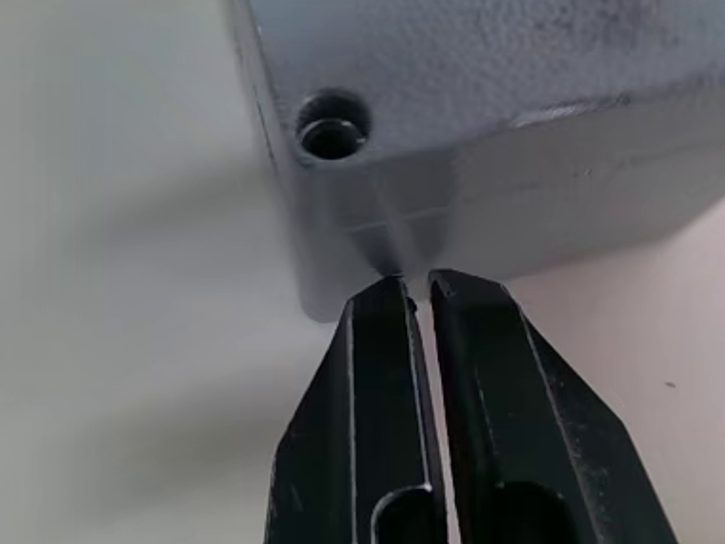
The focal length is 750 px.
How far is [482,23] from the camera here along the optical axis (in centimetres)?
7.4

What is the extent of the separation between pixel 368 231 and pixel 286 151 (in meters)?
0.02

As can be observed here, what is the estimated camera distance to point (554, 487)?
64 mm

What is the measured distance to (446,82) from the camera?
0.07 metres

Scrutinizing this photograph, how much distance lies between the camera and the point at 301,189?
74 mm

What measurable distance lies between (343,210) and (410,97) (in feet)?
0.05

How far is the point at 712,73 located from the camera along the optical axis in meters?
0.07

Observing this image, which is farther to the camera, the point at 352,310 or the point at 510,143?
the point at 352,310

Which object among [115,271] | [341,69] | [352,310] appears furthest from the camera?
[115,271]

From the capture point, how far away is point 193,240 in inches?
4.88

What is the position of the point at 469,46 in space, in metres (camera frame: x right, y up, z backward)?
(0.010, 0.022, -0.073)

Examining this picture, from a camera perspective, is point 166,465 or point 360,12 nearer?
point 360,12

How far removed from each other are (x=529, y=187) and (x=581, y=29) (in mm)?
18

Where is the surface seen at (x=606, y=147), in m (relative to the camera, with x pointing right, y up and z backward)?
(0.026, 0.013, -0.081)

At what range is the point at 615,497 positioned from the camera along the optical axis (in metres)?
0.06

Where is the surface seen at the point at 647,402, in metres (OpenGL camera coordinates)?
(0.045, -0.021, -0.119)

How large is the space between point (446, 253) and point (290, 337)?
1.36 inches

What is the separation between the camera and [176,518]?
0.11 meters

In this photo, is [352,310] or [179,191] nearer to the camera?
[352,310]

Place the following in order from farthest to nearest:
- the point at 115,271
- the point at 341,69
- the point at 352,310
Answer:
the point at 115,271
the point at 352,310
the point at 341,69

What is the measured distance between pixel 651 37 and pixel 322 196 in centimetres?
3.6

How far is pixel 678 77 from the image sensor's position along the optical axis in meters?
0.07
